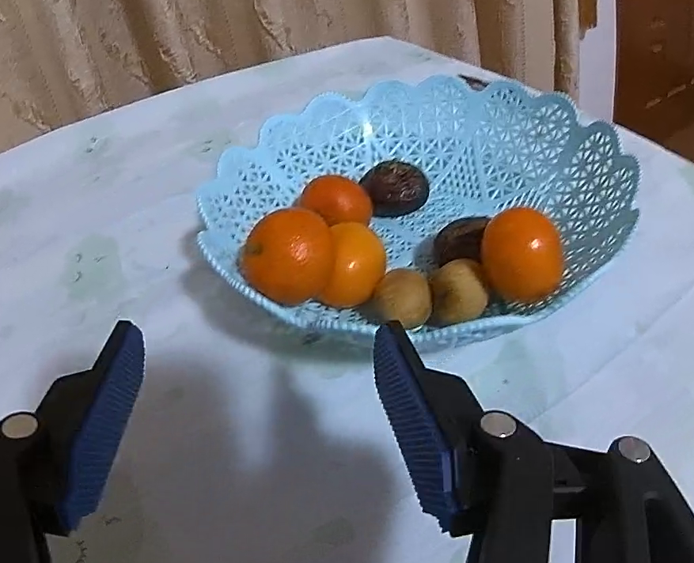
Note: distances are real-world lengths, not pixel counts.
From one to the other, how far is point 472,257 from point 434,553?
12.2 cm

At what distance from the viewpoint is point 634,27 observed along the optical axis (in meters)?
1.208

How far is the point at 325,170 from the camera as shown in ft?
0.971

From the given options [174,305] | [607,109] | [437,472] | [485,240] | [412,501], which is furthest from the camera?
[607,109]

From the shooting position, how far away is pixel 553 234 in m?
0.181

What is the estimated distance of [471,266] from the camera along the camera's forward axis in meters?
0.199

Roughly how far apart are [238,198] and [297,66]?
12.85 inches

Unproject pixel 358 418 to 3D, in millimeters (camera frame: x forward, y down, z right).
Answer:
(190, 55, 6)

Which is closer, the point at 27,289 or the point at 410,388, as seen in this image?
the point at 410,388

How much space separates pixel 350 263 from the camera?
0.693 feet

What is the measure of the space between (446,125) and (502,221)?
0.440ft

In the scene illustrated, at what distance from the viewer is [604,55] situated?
46.92 inches

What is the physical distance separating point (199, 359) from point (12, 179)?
361mm

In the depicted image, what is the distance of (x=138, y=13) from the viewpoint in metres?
0.610

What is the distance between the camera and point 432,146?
0.302 m

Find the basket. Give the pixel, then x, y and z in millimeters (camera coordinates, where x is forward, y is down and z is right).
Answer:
(458,133), at (296, -92, 74)

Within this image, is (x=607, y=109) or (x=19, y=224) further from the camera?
(x=607, y=109)

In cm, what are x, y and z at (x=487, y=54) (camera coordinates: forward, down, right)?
(87.0, -43.6, 29.9)
